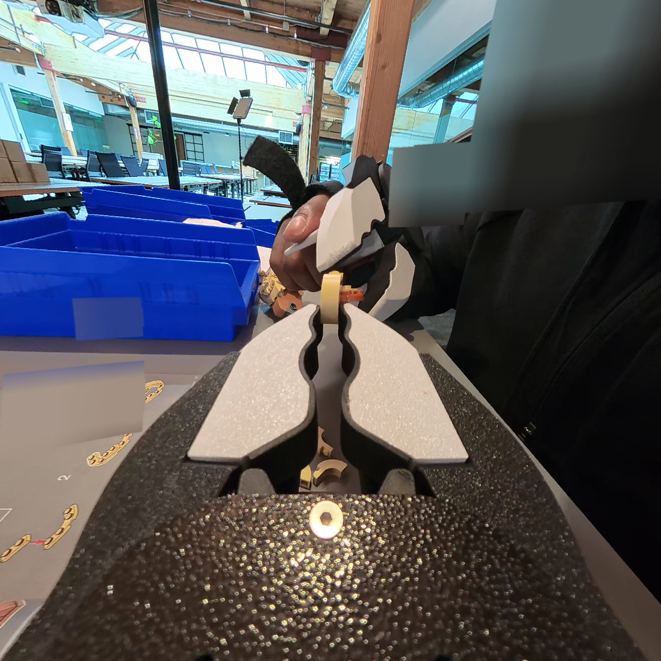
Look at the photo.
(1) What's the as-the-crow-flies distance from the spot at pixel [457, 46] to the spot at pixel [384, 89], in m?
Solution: ~2.59 m
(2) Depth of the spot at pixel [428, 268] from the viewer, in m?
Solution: ~0.42 m
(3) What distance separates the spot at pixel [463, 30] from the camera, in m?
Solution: ~2.84 m
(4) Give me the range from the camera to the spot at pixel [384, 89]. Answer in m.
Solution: ~1.42 m
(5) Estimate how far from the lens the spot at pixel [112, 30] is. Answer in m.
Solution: ~4.67 m
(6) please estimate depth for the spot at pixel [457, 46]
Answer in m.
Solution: ~2.96 m
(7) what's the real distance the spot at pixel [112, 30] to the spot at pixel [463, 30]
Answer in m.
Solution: ~5.70 m
